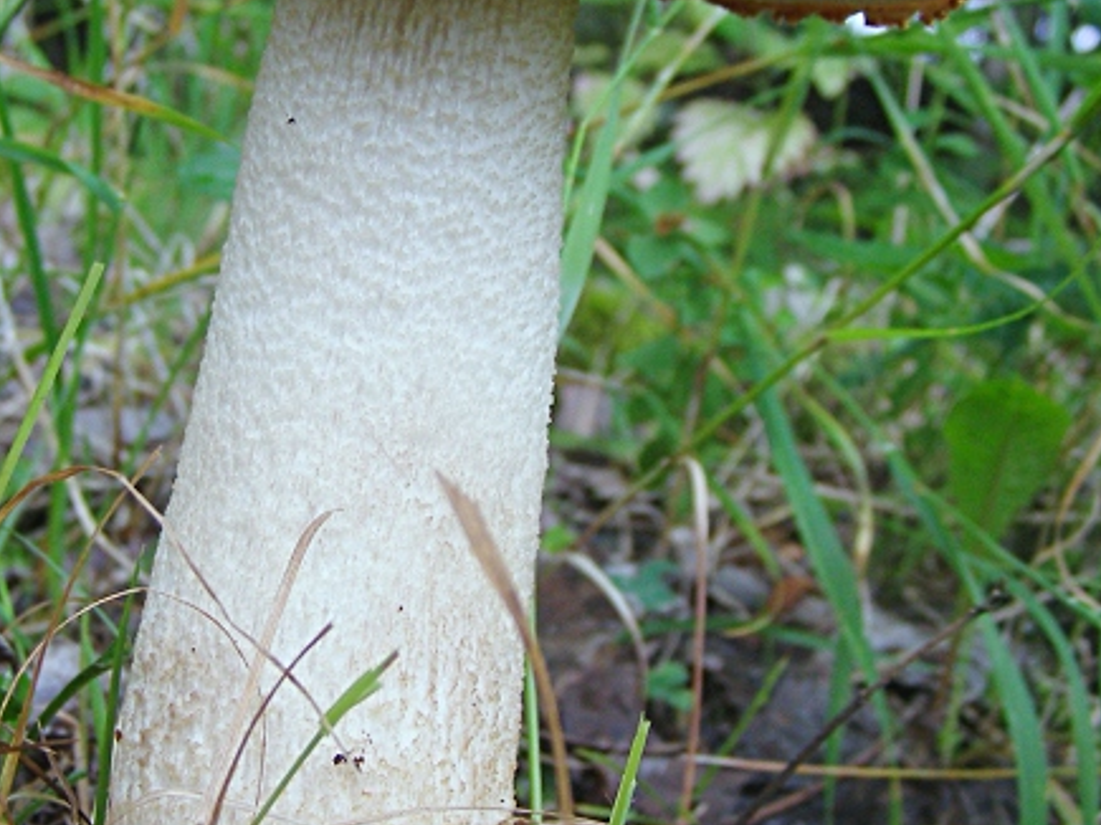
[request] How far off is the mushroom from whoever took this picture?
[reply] 0.198 metres
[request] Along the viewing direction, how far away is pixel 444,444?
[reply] 0.197 metres
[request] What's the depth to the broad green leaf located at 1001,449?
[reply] 0.278 metres
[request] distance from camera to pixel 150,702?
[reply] 0.200 metres
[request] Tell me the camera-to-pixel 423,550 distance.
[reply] 0.195 metres
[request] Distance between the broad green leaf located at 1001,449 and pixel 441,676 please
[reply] 0.127 metres
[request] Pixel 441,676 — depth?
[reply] 0.197 metres
